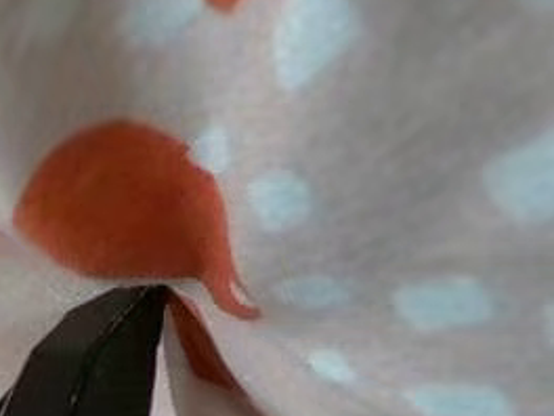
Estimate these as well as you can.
distant one of point [217, 364], the spotted pillow cloth seen at [517, 120] = point [217, 364]
camera range to point [59, 40] = 6.9 cm
lens-to-point [296, 322] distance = 7.9 cm
point [361, 234] distance to camera = 6.5 cm
